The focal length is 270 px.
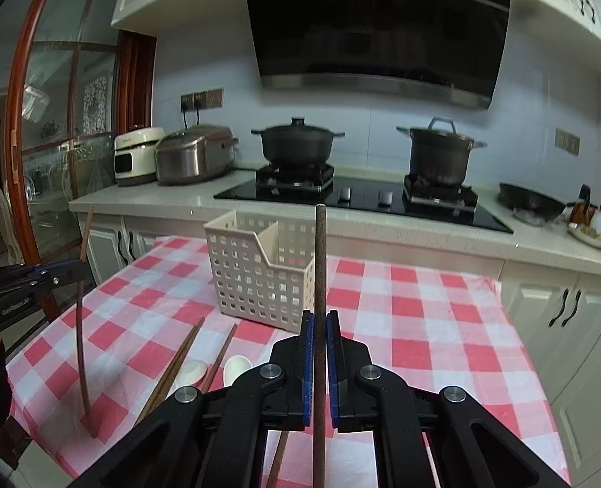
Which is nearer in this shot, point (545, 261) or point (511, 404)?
point (511, 404)

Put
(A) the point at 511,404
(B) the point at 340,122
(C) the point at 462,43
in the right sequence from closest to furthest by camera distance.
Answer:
1. (A) the point at 511,404
2. (C) the point at 462,43
3. (B) the point at 340,122

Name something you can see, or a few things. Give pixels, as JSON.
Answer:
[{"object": "darker chopstick", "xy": [320, 253]}]

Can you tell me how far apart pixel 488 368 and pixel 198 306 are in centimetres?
45.9

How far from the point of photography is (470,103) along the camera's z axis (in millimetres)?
772

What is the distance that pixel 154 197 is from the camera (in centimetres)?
75.8

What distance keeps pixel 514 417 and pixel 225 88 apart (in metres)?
1.43

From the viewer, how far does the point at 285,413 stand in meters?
0.07

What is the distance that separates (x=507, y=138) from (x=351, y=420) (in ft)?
4.10

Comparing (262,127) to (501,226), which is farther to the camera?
(262,127)

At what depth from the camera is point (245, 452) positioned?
4.9cm

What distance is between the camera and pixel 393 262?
1.866 feet

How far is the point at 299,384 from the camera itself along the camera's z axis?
3.07 inches

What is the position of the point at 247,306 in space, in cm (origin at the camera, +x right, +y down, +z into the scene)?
(-7.8, 9.0, 37.8)

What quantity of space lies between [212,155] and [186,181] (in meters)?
0.14

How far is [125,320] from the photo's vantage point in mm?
368

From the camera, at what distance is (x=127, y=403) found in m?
0.23

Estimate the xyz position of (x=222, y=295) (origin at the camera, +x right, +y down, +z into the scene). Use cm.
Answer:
(-11.8, 7.7, 38.9)
